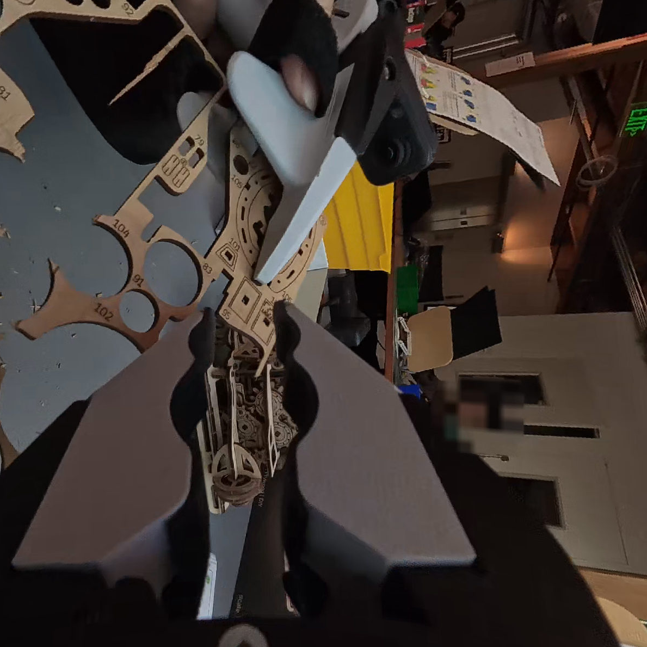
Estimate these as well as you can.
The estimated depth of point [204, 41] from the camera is nineteen centimetres.
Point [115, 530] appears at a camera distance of six centimetres.
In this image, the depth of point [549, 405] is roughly four hundred eighty-six centimetres.
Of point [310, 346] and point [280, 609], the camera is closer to point [310, 346].
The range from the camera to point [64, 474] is seven centimetres.
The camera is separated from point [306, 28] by sixteen centimetres.
